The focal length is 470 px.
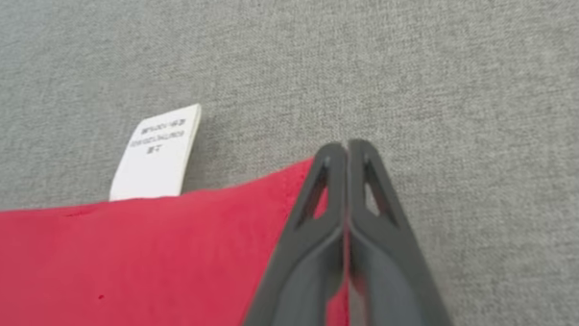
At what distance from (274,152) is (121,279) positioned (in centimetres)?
6.0

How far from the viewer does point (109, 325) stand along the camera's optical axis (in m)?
0.147

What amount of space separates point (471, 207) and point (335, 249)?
0.063 metres

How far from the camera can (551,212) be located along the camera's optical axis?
4.70 inches

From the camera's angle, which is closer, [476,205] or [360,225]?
[360,225]

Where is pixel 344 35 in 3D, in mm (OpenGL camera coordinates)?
(20, 46, -168)

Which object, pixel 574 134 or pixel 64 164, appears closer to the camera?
pixel 574 134

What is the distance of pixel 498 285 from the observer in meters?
0.118

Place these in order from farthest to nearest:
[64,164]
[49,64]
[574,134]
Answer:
[49,64] → [64,164] → [574,134]

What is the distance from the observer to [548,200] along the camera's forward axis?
0.121 metres

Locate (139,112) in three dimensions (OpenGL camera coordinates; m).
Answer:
(-0.058, 0.020, -0.188)

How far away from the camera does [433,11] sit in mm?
157

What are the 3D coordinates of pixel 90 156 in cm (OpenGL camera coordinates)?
(-7.6, 0.3, -18.9)

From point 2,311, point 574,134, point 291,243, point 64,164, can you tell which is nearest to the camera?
point 291,243

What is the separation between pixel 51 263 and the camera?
6.53 inches

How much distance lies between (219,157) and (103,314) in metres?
0.058

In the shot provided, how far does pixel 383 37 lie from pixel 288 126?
4.6 centimetres

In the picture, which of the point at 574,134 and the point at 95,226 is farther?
the point at 95,226

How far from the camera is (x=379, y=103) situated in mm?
151

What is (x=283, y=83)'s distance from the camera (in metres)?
0.168

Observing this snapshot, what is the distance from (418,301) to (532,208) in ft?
0.235

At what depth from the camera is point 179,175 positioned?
0.513ft

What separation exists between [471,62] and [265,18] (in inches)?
3.28
